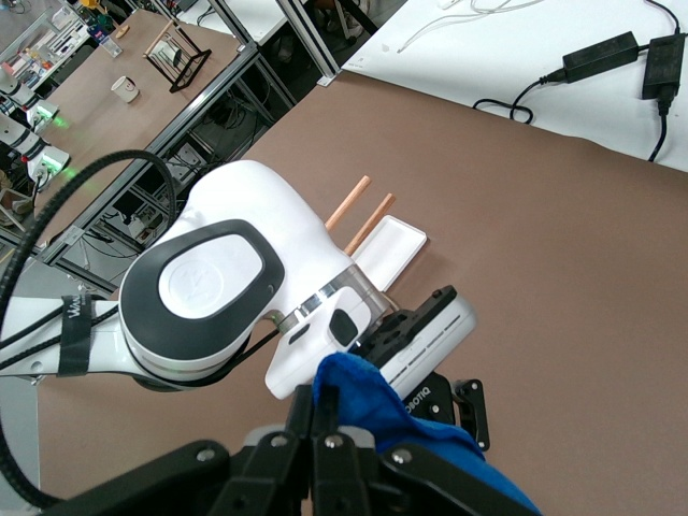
Let me know the depth of the towel at (371, 392). Answer in centimetres. Just the number.
15.7

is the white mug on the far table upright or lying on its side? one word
sideways

Camera-to-surface at (529, 161) range? Answer in centimetres. Just the number.
69.6

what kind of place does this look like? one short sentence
it looks like a robotics lab or workshop.

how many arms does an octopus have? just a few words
eight arms

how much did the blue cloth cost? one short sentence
i can't tell its price from a photo.

